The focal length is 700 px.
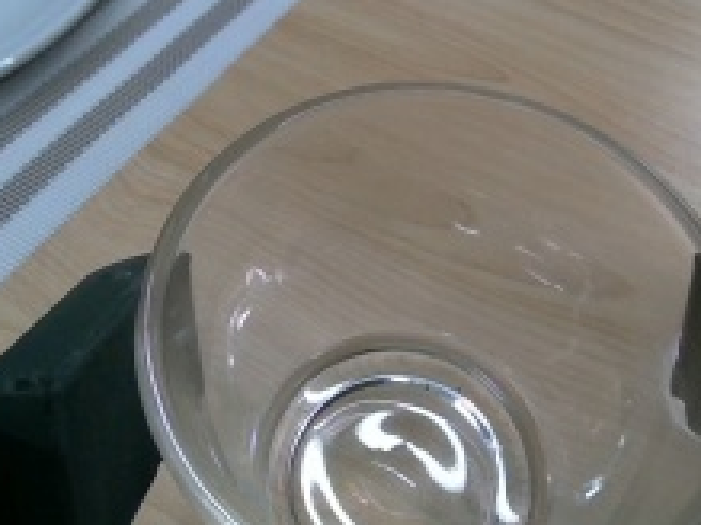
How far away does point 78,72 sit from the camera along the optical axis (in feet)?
0.80

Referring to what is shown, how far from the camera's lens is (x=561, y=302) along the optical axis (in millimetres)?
110

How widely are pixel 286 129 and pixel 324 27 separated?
177 mm

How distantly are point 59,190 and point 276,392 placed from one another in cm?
12.6

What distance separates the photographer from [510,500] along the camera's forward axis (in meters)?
0.12

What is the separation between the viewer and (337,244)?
0.11m

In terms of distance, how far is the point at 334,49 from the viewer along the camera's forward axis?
250 mm

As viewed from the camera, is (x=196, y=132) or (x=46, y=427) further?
(x=196, y=132)

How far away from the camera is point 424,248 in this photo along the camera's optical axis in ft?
0.38

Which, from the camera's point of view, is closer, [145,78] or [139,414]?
[139,414]

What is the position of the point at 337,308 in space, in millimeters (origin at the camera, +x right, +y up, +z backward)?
(-2, -8, -122)

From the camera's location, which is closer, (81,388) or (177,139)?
(81,388)

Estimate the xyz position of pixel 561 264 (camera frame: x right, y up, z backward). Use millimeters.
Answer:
(33, 0, -107)

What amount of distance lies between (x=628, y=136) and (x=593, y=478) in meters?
0.15

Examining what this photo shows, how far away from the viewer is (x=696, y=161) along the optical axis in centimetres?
22.0

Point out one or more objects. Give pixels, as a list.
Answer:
- clear drinking glass (446, 379)

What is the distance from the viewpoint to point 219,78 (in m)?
0.24

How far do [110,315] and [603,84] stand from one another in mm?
211
